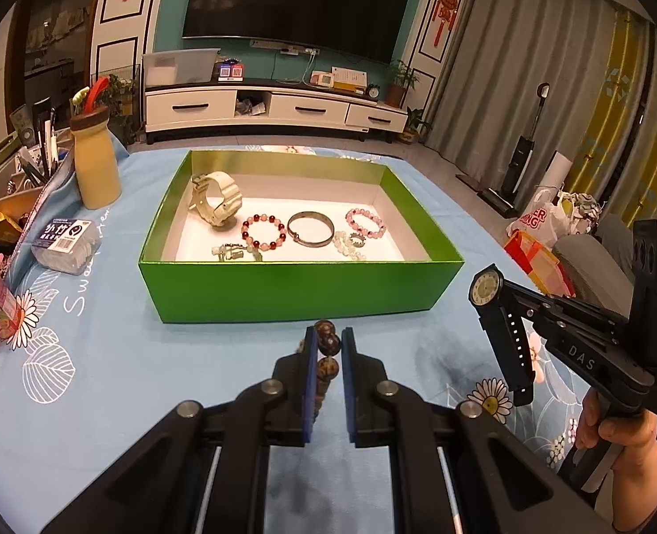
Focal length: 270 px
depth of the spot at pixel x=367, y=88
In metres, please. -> roughly 1.952 metres
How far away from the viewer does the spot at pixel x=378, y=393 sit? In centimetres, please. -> roughly 7.3 centimetres
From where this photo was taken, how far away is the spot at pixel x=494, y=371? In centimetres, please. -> roughly 24.2 centimetres
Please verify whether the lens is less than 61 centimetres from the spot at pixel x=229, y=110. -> no
